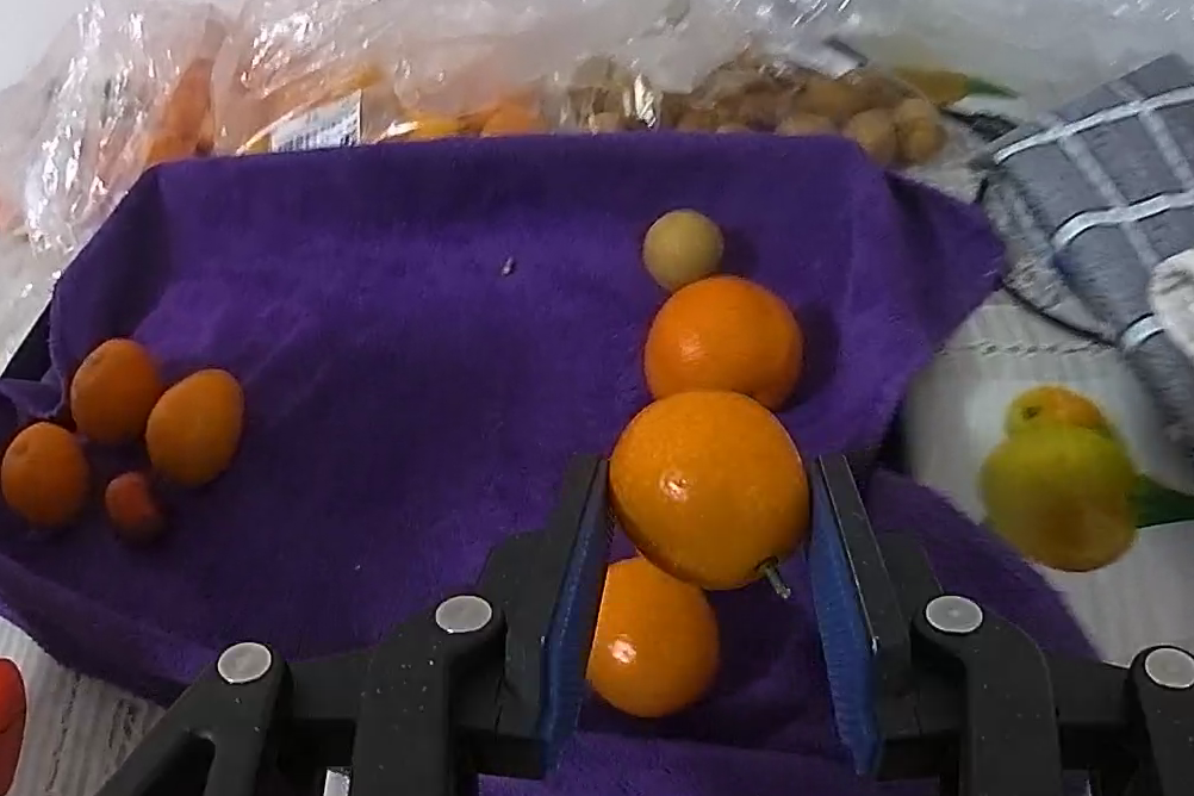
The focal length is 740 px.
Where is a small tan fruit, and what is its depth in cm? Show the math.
Position in the image: (682, 244)
Endpoints: (644, 266), (719, 229)
Size in the image = sqrt((719 - 644)^2 + (266 - 229)^2) = 84 px
Real size: about 2.7 cm
Distance = focal length * real size / size in the image = 740 * 2.7 / 84 = 23.8 cm
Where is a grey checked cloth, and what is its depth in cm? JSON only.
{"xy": [1111, 217], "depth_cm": 21.8}
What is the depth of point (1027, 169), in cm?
23.9
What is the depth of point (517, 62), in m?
0.29
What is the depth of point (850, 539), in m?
0.09
